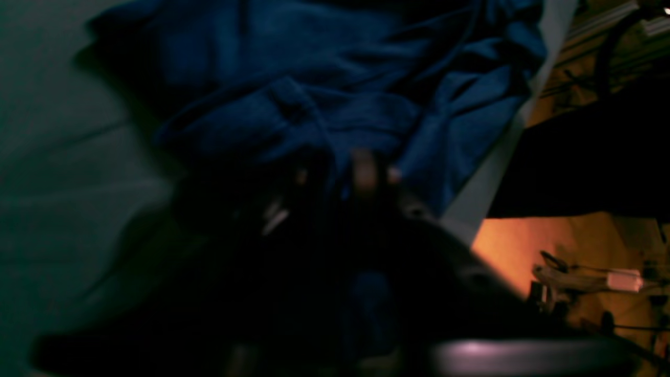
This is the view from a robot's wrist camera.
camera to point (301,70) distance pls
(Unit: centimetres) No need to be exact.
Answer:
14 cm.
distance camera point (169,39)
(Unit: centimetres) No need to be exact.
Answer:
11 cm.
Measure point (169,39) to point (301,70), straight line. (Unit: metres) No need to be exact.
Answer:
0.06 m.
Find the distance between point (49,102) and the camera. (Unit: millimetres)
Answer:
109 mm.
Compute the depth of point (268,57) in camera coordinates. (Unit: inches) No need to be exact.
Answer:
5 in.
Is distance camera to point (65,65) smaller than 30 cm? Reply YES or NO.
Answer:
YES.
